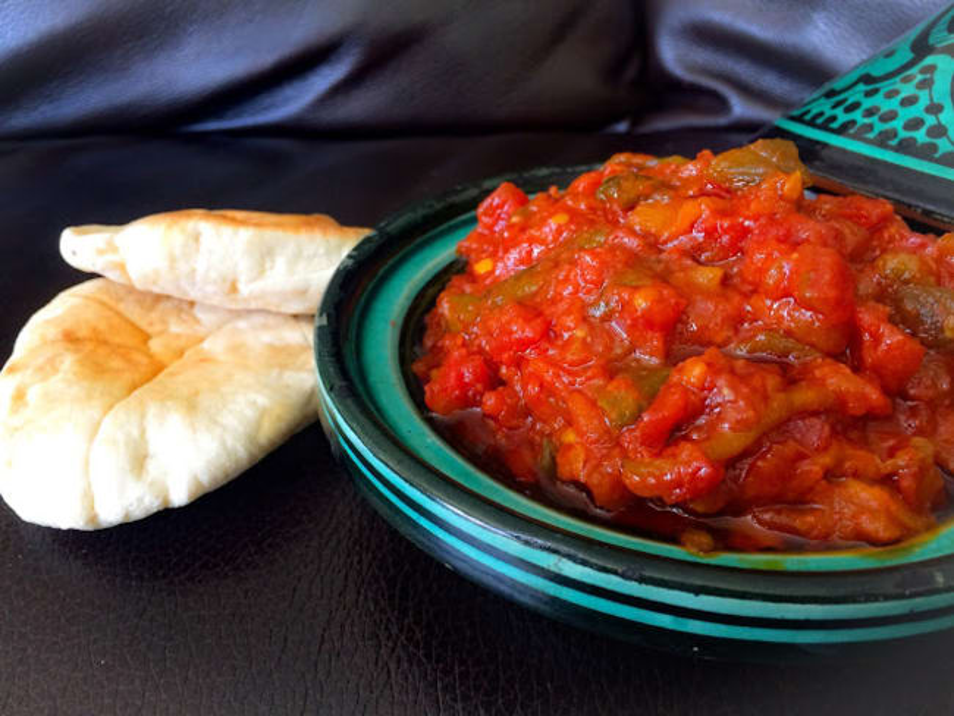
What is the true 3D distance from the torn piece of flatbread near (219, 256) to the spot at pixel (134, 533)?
My estimate is 11.9 centimetres.

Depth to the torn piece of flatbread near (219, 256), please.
Depth: 54.0 centimetres.

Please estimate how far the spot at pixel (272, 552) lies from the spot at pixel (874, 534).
Around 21.5 centimetres.

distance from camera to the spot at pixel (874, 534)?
41.4 centimetres or so.

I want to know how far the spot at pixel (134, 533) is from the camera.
Roughly 49.3 centimetres from the viewpoint.

